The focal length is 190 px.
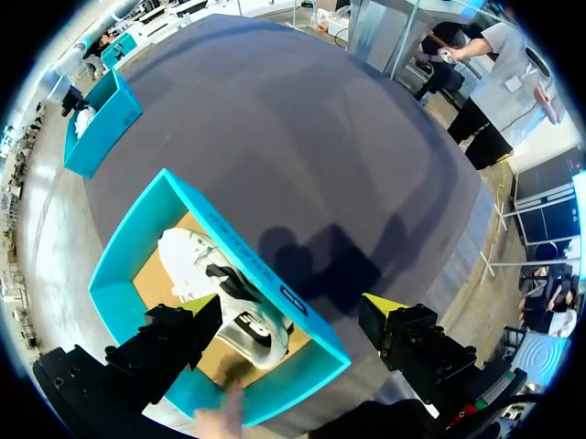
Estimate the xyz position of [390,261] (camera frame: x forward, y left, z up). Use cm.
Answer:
(35.3, -20.1, -7.6)

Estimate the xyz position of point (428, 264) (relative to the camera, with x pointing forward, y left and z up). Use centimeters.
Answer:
(35.3, -31.2, -9.3)

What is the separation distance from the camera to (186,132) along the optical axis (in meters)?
0.388

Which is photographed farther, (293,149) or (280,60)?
(280,60)

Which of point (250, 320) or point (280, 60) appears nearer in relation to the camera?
point (250, 320)

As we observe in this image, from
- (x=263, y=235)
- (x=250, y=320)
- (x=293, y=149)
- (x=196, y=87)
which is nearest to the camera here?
(x=250, y=320)

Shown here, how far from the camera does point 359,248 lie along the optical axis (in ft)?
1.166

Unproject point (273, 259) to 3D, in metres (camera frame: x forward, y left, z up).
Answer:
(0.349, 0.033, -0.065)

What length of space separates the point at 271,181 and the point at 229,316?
0.839 feet

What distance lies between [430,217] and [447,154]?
0.742ft

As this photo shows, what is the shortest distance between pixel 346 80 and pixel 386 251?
0.466 m

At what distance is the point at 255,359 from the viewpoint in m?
0.218

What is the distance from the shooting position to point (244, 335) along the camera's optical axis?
0.913 feet

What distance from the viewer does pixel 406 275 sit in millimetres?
349

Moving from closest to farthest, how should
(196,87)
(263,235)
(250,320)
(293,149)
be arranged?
(250,320)
(263,235)
(293,149)
(196,87)

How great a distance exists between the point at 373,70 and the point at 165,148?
2.145 ft

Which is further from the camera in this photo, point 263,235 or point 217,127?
point 217,127

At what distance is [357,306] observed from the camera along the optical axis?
13.34 inches

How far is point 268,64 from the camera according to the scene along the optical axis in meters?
0.426

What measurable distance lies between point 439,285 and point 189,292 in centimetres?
51.9

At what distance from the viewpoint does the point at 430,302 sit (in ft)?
1.120

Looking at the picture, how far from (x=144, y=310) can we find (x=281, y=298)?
1.114 ft

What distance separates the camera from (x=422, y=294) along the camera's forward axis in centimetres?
34.3
